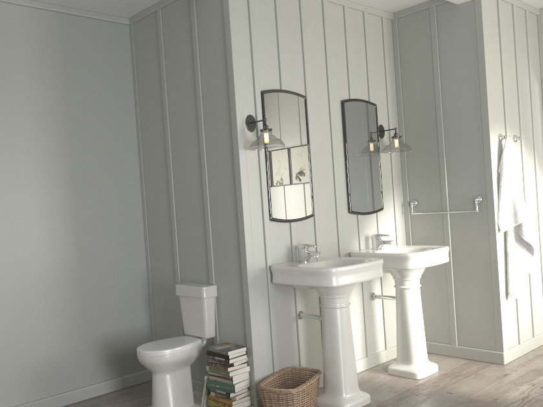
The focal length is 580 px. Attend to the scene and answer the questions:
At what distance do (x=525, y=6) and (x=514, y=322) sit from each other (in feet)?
8.32

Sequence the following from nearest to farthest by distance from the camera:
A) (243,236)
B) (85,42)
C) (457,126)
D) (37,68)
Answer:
(243,236), (37,68), (85,42), (457,126)

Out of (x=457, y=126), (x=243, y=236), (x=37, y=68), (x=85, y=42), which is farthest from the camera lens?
(x=457, y=126)

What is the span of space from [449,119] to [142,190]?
2.42 meters

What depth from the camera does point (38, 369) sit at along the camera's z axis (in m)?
3.79

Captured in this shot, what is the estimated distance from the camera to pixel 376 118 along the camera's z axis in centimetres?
454

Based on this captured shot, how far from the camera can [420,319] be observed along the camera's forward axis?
413 centimetres

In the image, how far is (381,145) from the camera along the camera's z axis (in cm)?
460

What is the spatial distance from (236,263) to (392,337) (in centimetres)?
167

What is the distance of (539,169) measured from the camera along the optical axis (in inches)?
191

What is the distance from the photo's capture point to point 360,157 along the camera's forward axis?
438 cm

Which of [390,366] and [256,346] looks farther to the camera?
[390,366]

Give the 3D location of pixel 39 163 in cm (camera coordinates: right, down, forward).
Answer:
(-157, -27, 387)

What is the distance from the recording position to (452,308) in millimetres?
4503

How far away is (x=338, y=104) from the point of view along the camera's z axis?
4.25 metres

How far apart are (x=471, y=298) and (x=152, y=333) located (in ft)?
8.04

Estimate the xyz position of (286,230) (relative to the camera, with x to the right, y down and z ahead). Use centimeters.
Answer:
(10, 18, 382)

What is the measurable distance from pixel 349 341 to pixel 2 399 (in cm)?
224

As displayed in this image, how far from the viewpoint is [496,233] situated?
4236mm

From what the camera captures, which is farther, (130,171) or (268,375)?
(130,171)

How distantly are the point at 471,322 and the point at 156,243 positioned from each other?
2463 millimetres

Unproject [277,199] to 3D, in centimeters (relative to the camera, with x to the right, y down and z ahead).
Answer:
(4, -3, 375)

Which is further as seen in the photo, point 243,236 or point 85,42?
point 85,42
